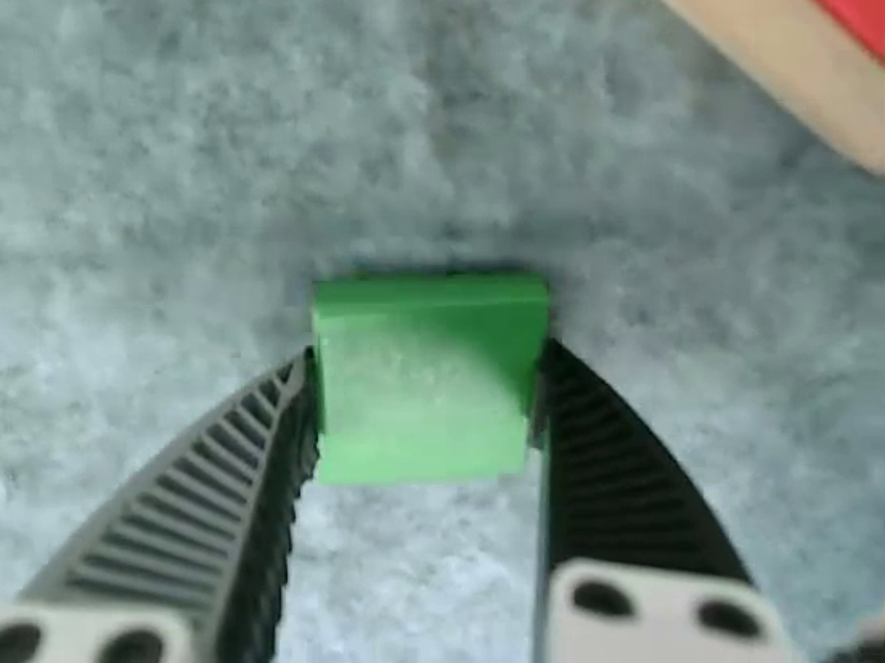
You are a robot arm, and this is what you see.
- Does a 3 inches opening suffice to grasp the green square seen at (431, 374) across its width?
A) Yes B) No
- A)
